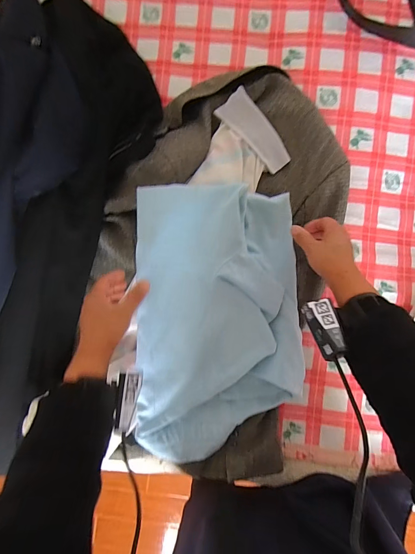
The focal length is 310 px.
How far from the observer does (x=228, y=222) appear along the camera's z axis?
446mm

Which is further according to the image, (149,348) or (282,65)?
(282,65)

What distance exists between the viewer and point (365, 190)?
1.802 ft

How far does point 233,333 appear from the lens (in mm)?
482

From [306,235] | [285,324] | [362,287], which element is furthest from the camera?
[285,324]

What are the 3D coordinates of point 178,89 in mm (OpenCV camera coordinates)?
(-51, -337, 555)

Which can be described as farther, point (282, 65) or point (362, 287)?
point (282, 65)

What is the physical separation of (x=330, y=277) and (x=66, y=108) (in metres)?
0.468

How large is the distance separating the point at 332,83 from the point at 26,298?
0.630 m

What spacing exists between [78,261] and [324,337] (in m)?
0.393

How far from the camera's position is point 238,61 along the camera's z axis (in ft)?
1.815

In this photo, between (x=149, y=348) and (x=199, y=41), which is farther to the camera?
(x=199, y=41)

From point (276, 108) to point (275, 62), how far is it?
113 mm

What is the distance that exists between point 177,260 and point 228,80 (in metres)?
0.319

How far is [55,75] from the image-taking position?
1.568 ft

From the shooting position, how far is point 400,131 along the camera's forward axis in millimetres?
550

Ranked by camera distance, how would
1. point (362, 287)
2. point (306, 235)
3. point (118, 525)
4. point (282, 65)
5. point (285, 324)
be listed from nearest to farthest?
1. point (362, 287)
2. point (306, 235)
3. point (285, 324)
4. point (282, 65)
5. point (118, 525)

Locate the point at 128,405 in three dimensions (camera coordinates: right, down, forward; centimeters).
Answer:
(-9.4, 15.2, 36.6)

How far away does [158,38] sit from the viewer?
0.560 m

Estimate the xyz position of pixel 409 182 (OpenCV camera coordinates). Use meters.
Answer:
(0.364, -0.170, 0.556)

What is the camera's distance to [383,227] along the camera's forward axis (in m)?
0.551

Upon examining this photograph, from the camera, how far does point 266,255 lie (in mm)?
498

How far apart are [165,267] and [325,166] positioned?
1.007ft
